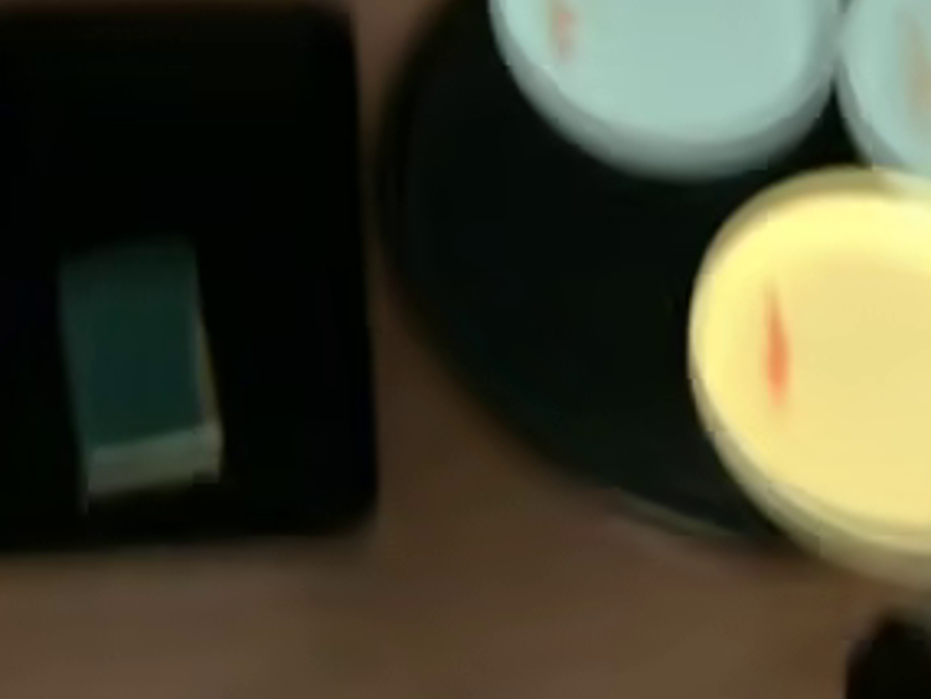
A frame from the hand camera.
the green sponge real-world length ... 117 millimeters
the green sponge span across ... 64 millimeters
